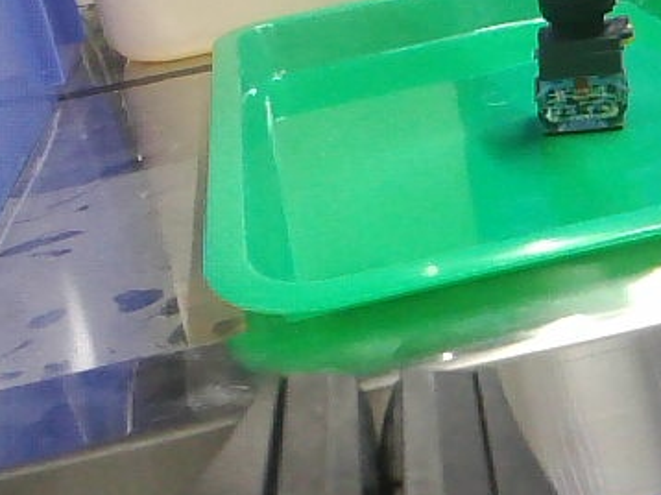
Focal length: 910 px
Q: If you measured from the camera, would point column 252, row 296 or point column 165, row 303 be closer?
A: Point column 252, row 296
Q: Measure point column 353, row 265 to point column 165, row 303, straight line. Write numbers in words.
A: Seven centimetres
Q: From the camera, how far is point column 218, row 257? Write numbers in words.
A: Twenty-seven centimetres
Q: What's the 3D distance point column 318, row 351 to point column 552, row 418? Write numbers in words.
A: Six centimetres
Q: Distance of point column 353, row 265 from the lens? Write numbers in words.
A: Thirty-two centimetres
